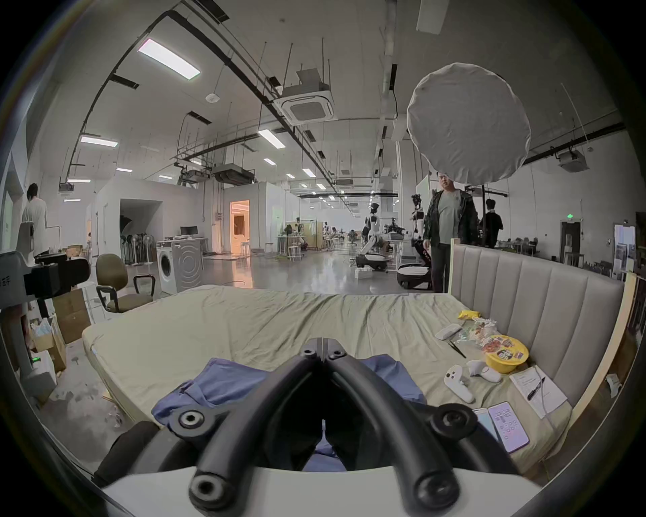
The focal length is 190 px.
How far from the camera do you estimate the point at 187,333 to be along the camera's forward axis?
66.6 cm

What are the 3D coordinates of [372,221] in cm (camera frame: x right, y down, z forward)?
(111.2, -82.2, 413.6)

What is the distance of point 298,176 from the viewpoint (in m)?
7.782

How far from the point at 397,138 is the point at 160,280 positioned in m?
6.246

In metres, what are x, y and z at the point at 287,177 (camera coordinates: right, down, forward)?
(-1.572, -3.560, 7.818)

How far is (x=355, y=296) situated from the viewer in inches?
47.55

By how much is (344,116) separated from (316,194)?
334.8cm

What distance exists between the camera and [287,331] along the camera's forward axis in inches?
30.42

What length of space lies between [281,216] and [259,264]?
320.0 cm

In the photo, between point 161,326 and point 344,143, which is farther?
point 344,143

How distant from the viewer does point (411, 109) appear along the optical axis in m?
0.883

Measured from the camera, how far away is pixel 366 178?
778.5 cm

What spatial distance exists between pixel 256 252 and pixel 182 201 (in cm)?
383.2

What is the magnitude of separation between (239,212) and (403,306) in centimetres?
794.0

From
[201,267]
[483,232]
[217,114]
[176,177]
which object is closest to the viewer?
[483,232]

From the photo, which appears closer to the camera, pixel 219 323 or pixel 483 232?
pixel 219 323

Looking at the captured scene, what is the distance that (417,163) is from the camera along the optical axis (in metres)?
5.352

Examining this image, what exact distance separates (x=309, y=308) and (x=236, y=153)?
8.086 meters

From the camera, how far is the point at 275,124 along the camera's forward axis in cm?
478.8

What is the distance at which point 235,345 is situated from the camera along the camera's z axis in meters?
0.631

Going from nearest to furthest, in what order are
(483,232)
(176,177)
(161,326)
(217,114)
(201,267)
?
(161,326)
(483,232)
(201,267)
(217,114)
(176,177)

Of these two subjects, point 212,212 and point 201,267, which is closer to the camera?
point 201,267

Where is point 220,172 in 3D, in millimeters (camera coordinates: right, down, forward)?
(-3890, -3261, 6092)
